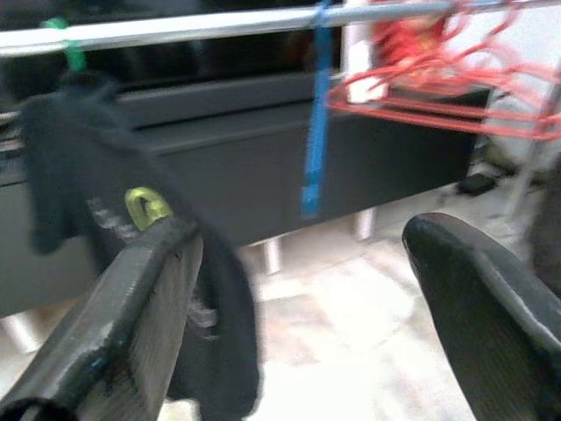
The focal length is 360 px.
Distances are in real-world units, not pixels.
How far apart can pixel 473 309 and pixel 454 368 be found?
0.058ft

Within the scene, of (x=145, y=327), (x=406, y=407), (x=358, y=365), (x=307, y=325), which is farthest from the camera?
(x=307, y=325)

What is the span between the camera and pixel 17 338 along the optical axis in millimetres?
934

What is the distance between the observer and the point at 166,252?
0.07m

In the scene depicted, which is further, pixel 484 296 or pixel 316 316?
pixel 316 316

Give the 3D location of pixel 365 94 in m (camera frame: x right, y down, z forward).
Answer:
(0.226, -0.340, 1.013)

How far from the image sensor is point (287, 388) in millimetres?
903

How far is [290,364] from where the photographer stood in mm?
957

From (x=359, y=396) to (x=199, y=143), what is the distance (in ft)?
2.38

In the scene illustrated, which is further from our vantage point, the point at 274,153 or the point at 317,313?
the point at 317,313

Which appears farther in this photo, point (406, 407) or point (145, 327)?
point (406, 407)

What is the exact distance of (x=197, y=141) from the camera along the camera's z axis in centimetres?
82.5

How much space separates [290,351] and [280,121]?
2.052 ft

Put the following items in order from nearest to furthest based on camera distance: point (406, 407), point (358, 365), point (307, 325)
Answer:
point (406, 407) < point (358, 365) < point (307, 325)

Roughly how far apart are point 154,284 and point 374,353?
1.02 metres

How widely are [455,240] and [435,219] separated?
0.045 ft

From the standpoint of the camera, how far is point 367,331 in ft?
3.39

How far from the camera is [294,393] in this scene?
34.99 inches

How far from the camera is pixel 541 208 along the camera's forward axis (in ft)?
3.15

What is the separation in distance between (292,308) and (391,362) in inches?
12.97

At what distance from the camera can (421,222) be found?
0.309 ft

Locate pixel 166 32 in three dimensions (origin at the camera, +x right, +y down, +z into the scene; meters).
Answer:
(-0.123, -0.185, 0.361)

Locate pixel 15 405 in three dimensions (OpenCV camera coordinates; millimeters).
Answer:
(-38, 27, 50)
